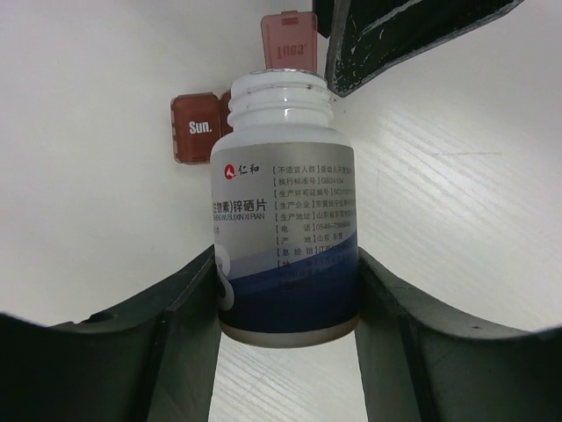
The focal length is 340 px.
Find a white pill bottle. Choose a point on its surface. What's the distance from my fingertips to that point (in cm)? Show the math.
Where the fingertips would meet: at (287, 255), depth ≈ 14.9 cm
White pill bottle: at (287, 258), depth ≈ 9.8 cm
Ahead = object depth − fingertip depth = 9.8 − 14.9 = -5.1 cm
Right of the fingertips ≈ 0.0 cm
Down from the fingertips ≈ -0.6 cm
Straight-line distance = √(ahead² + right² + down²) = √((-5.1)² + 0.0² + (-0.6)²) = 5.1 cm
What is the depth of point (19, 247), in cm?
22.0
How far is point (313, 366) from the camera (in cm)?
21.3
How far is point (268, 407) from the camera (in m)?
0.214
